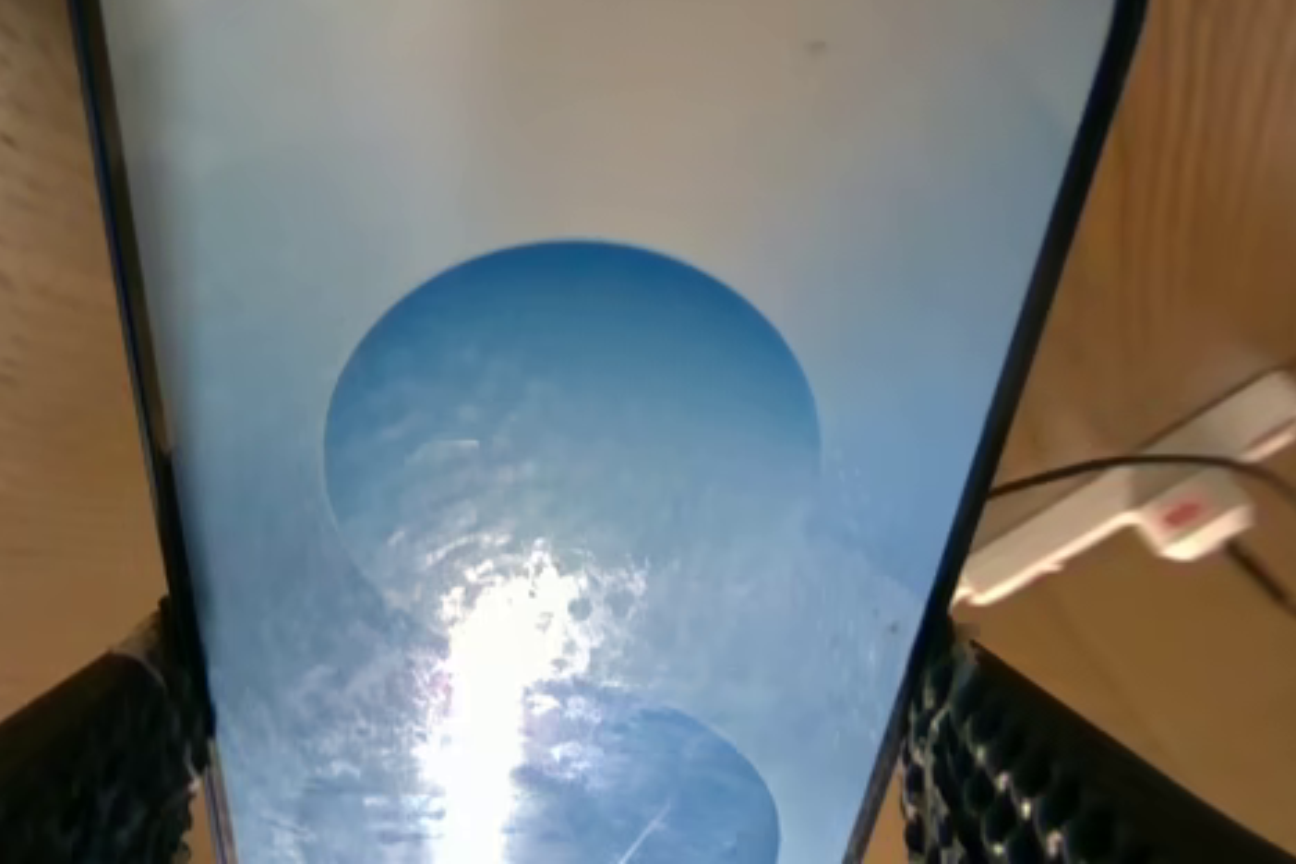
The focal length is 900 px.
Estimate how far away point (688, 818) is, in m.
0.098
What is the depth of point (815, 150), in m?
0.067
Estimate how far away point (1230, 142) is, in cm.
20.1
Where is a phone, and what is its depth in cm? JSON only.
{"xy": [599, 153], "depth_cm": 6.7}
